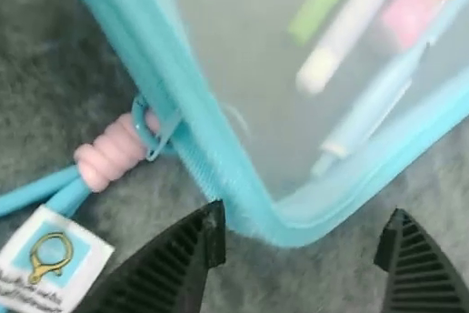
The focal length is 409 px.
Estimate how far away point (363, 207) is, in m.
0.176
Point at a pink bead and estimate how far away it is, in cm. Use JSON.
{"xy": [107, 155], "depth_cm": 13.8}
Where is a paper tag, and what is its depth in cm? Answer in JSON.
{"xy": [41, 264], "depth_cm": 13.2}
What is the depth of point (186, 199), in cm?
15.0
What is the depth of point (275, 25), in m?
0.162
